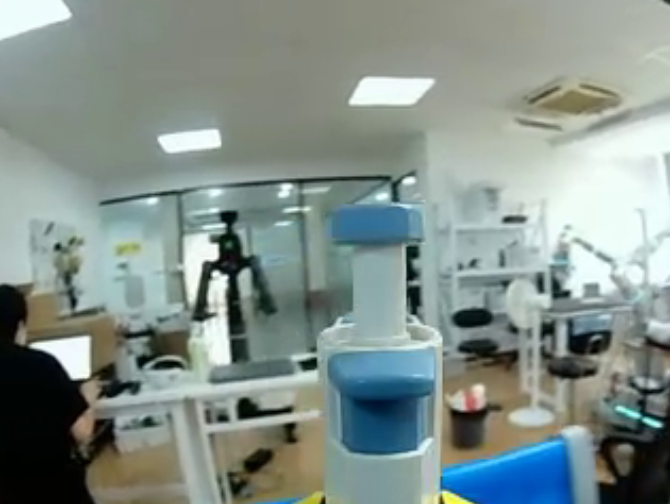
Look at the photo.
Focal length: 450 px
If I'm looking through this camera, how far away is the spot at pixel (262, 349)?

5.74 m

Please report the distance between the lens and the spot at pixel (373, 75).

3.40 m

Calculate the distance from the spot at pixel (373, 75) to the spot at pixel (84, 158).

3.22 m

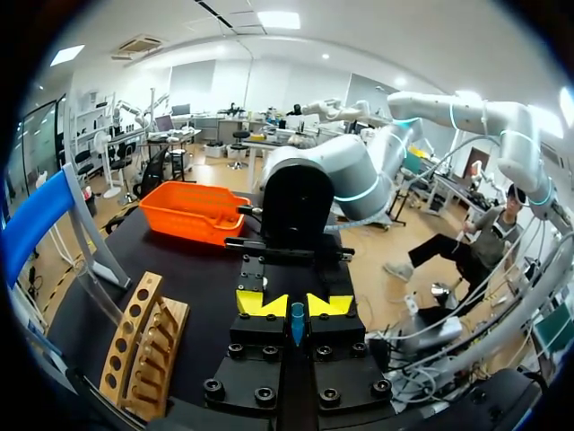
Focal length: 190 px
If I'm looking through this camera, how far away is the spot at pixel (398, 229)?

2.28 m

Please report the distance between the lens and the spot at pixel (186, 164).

2.56 m

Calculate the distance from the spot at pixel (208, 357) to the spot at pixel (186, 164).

3.06 m

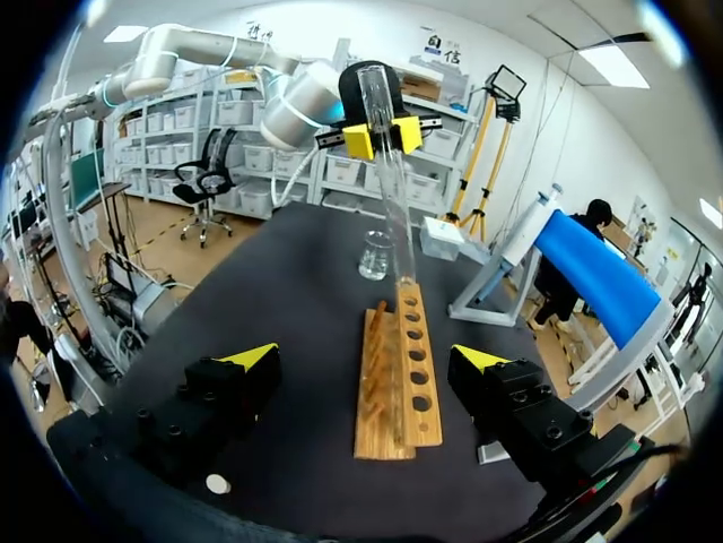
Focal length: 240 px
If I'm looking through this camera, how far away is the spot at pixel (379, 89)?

0.14 m

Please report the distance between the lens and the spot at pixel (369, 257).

0.46 m

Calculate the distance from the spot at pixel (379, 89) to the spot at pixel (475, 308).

0.46 m

